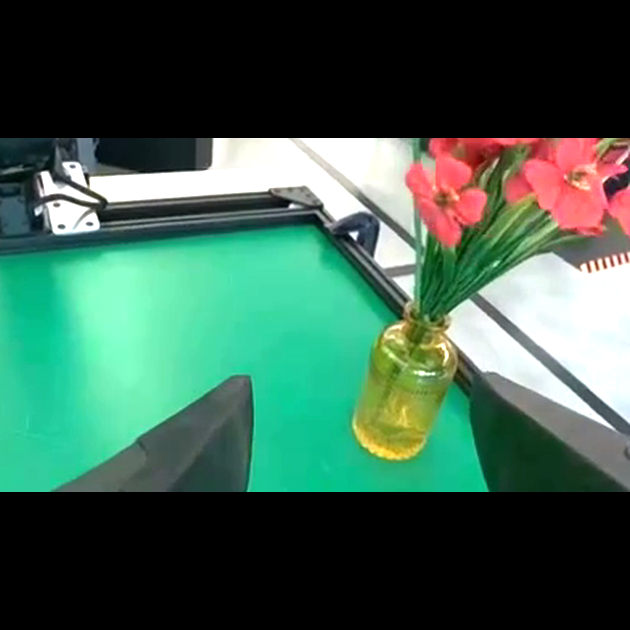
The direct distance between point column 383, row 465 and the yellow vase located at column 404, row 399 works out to 6.5 cm.
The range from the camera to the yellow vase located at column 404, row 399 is 39.4 cm.
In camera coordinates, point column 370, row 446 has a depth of 42.7 cm.
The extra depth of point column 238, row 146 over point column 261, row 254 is 238.6 cm.
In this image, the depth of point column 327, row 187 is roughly 276.7 cm.
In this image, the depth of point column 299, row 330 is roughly 53.6 cm.
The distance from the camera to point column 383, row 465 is 42.1 cm.
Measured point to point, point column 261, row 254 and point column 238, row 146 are 258.2 cm apart.
